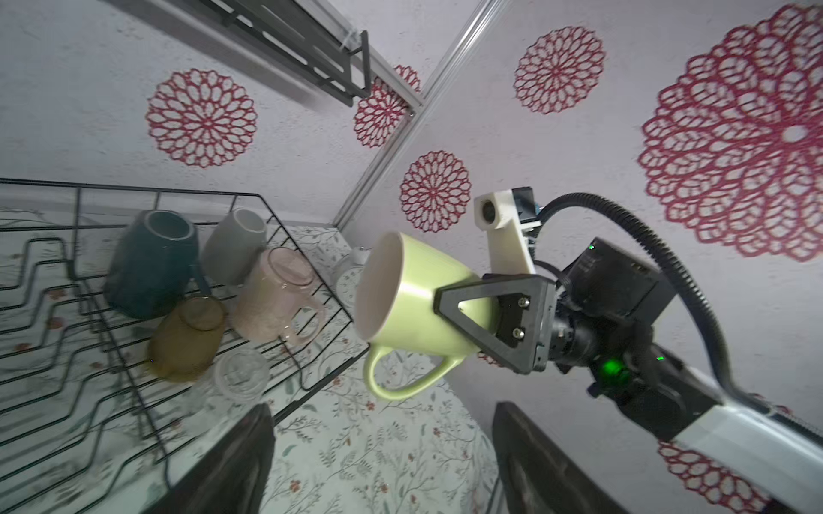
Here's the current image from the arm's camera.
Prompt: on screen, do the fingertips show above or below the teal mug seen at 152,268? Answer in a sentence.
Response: The fingertips appear below the teal mug seen at 152,268 in the shot.

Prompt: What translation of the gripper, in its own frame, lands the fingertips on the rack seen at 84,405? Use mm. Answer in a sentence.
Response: Shift 305 mm to the left, 167 mm down and 128 mm forward.

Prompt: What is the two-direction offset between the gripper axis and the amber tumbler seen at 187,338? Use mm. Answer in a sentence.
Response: The gripper should go 217 mm to the left and 125 mm down.

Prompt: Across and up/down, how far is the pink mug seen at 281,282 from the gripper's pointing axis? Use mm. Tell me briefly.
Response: Shift 141 mm to the left and 109 mm down.

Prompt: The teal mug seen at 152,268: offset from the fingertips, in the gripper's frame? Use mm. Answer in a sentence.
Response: It's 260 mm to the left, 67 mm down and 212 mm forward in the gripper's frame.

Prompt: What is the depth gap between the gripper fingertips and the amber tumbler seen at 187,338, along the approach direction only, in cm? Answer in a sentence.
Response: The approach depth from the fingertips to the amber tumbler seen at 187,338 is about 17.4 cm.

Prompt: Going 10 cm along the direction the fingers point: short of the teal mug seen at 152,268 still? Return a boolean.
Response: true

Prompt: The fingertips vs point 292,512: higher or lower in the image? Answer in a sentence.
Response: The fingertips are higher in the image.

